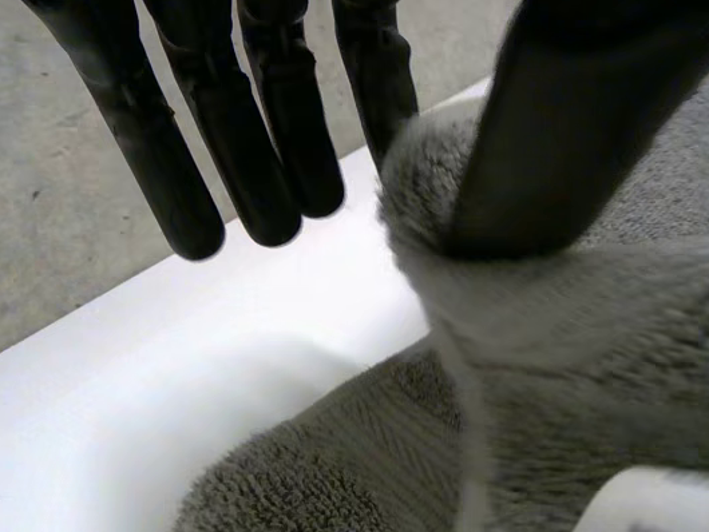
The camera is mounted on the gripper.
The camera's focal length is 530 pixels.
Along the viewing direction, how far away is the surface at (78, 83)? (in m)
It's 0.437 m away.
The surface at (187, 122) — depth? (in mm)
That's 492 mm.
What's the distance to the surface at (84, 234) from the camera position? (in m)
It's about 0.454 m away.
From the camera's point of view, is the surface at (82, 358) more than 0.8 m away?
No.
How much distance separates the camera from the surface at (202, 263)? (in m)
Maybe 0.446 m.
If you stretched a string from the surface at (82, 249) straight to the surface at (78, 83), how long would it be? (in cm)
About 14.0 cm.
